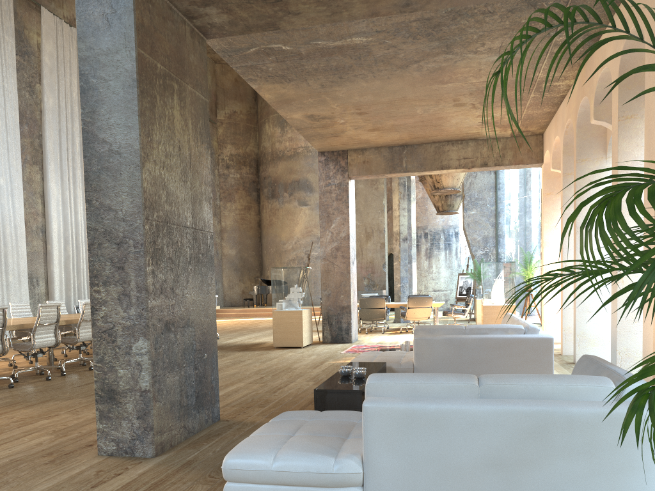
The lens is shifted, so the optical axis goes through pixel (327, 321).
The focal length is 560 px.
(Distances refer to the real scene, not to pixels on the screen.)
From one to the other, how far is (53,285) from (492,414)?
15034 millimetres

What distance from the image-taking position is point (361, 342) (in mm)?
11533

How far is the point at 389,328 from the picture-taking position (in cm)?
1495

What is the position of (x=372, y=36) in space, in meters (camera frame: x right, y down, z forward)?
(0.49, -3.10, 6.11)

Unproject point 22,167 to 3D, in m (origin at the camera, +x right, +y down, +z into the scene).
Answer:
(-7.72, -3.88, 14.20)

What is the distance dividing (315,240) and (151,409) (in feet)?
71.4

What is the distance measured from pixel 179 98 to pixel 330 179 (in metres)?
7.15

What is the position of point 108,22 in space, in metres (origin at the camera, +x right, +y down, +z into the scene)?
(-1.45, -1.99, 3.73)

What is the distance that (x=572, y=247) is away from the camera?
8587 mm

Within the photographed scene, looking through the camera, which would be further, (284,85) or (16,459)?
(284,85)

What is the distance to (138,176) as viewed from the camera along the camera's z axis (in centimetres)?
376

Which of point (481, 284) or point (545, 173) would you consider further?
point (481, 284)

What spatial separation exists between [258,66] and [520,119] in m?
4.78

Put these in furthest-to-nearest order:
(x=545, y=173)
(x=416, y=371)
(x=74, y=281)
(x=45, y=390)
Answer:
1. (x=74, y=281)
2. (x=545, y=173)
3. (x=45, y=390)
4. (x=416, y=371)

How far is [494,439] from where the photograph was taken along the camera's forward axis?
7.96 ft

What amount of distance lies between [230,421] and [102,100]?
269 centimetres

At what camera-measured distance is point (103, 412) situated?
12.9 feet

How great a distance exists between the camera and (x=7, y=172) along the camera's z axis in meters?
13.5

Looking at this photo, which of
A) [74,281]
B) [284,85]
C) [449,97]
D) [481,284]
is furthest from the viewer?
[74,281]

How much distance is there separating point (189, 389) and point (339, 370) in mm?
1272

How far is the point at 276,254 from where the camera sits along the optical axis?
2591 cm

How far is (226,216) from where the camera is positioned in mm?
26329

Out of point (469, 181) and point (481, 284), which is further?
point (469, 181)
